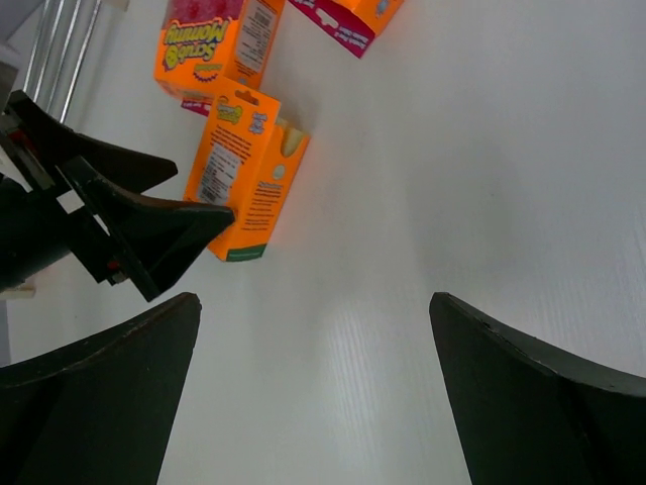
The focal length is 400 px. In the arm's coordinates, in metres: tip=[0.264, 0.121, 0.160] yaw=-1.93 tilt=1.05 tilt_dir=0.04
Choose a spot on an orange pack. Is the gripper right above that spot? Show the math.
Orange pack: at (249, 152)
Where the gripper would land: (432, 286)
Offset right in the picture ~ -0.121 m
Offset up in the picture ~ 0.098 m
Picture right, in the arm's axes = (cos(yaw), sin(yaw)) = (cos(-1.93), sin(-1.93)) = (-0.352, -0.936)
Picture up, in the arm's axes = (-sin(yaw), cos(yaw)) = (0.936, -0.352)
Move = offset right * picture right + offset up * picture up = -0.121 * (-0.352, -0.936) + 0.098 * (0.936, -0.352) = (0.134, 0.079) m
New position = tip + move = (0.264, 0.121) + (0.134, 0.079) = (0.398, 0.200) m
Distance to move = sqrt(0.134**2 + 0.079**2) = 0.156 m
Lined up (within 0.02 m)? 0.156 >= 0.02, so no
